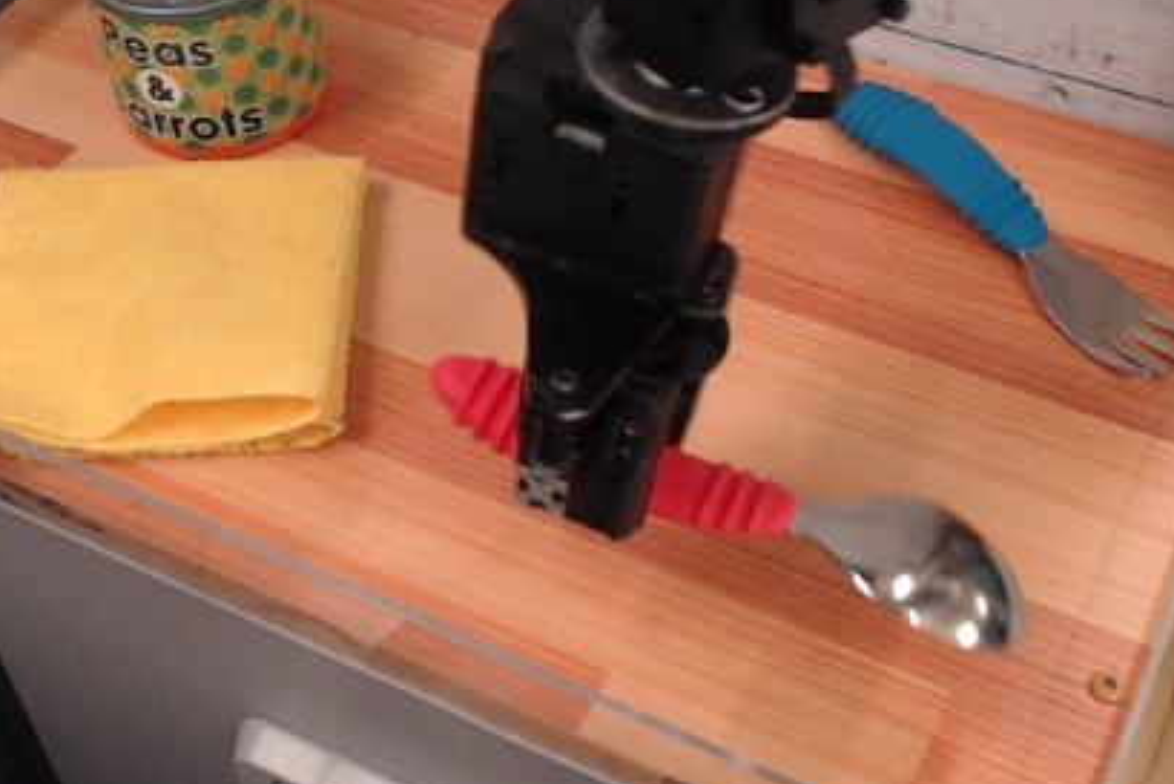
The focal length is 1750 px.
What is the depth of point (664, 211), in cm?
32.3
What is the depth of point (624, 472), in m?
0.346
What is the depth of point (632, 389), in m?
0.334
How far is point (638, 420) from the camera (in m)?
0.336
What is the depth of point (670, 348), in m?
0.381
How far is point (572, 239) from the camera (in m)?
0.335
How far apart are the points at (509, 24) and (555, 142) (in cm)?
2.3
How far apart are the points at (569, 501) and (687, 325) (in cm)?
4.5
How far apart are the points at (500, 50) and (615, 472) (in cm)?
8.8
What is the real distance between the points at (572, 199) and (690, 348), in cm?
6.3
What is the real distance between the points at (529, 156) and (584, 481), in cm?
7.6
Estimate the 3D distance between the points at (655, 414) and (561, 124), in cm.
5.9
